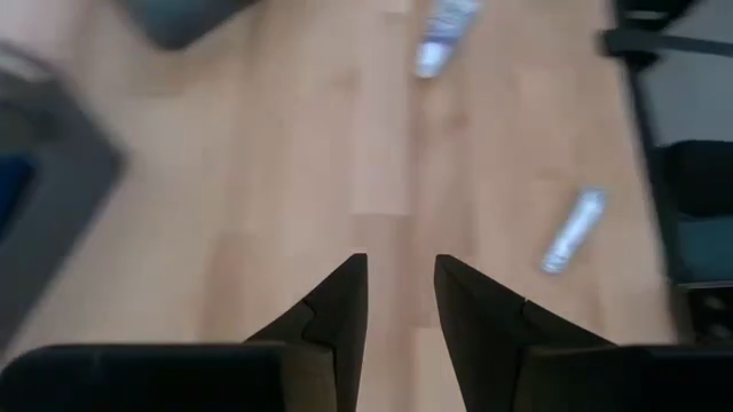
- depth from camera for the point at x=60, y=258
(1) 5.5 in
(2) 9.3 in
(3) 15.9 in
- 2
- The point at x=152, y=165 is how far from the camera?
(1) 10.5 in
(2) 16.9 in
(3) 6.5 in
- 1
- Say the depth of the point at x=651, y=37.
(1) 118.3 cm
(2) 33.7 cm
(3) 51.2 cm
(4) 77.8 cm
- 2
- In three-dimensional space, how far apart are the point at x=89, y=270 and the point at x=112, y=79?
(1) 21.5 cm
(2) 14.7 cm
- 2
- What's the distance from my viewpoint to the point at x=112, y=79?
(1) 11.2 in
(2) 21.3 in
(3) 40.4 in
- 1
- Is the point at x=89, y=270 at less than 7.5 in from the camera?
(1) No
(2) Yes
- 1
